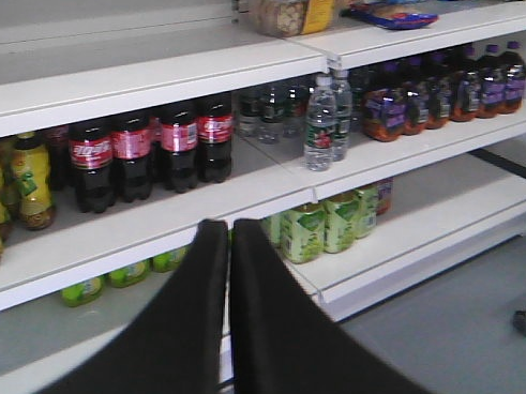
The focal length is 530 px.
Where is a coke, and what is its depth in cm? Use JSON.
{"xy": [89, 136], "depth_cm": 98.6}
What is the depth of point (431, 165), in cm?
177.0
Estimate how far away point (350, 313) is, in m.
1.353
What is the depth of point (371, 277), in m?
1.282
